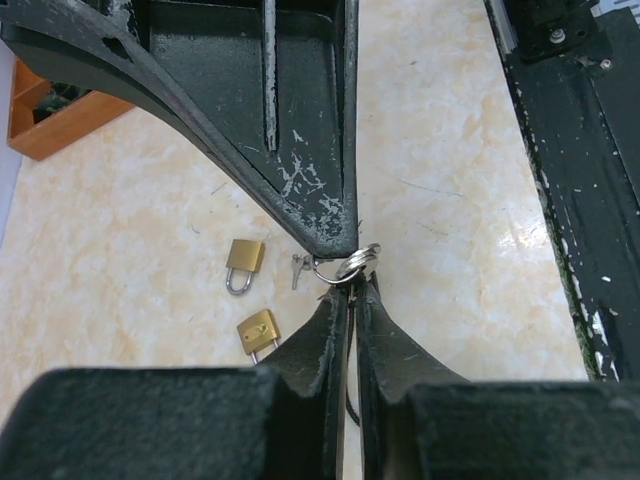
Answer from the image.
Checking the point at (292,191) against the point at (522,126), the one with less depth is the point at (292,191).
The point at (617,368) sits 29.6 cm from the camera.
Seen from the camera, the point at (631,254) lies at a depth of 31.4 cm.
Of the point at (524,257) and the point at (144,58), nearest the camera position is the point at (144,58).
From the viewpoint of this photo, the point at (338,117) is 12.5 cm away.
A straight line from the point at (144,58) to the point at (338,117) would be 5.3 cm long.
